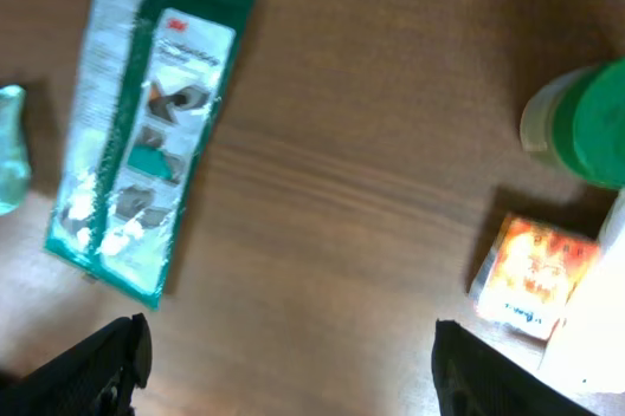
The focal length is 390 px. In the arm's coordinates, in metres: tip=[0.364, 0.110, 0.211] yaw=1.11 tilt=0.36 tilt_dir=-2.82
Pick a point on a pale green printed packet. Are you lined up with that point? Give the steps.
Pale green printed packet: at (161, 38)
Where the gripper would land: (352, 199)
Offset right in the image ≈ -0.153 m
Offset up in the image ≈ 0.125 m
Image right, in the arm's axes = (cos(yaw), sin(yaw)) = (cos(1.11), sin(1.11)) = (0.445, 0.896)
Image up, in the arm's axes = (-sin(yaw), cos(yaw)) = (-0.896, 0.445)
Move = offset right * image right + offset up * image up = -0.153 * (0.445, 0.896) + 0.125 * (-0.896, 0.445) = (-0.180, -0.081) m
New position = tip + move = (0.364, 0.110) + (-0.180, -0.081) = (0.184, 0.029) m
Length of the move = sqrt((-0.180)^2 + (-0.081)^2) = 0.197 m
Lined up (within 0.02 m)? 0.197 >= 0.02, so no
